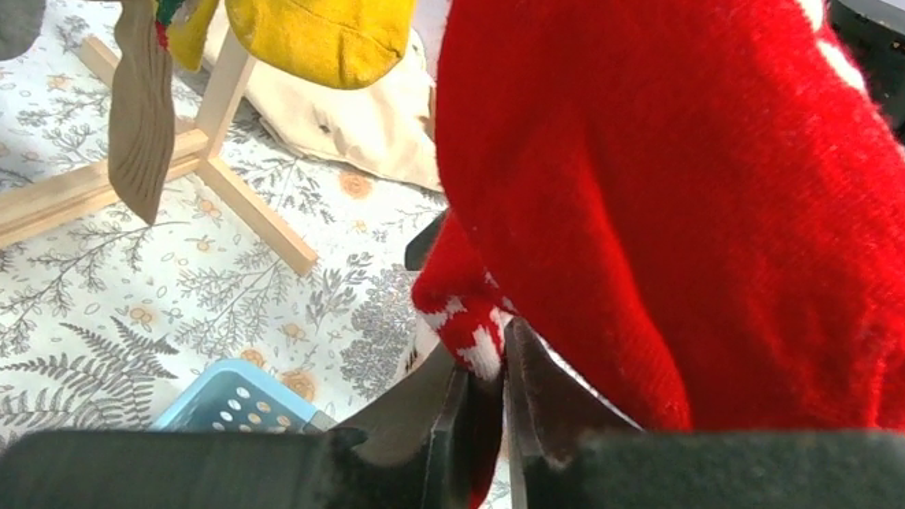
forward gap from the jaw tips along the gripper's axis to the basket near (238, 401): 7.5 centimetres
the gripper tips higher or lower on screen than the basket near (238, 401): higher
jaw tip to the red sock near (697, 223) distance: 8.4 centimetres
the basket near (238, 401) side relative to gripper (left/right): left
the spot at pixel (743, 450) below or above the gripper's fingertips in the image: below
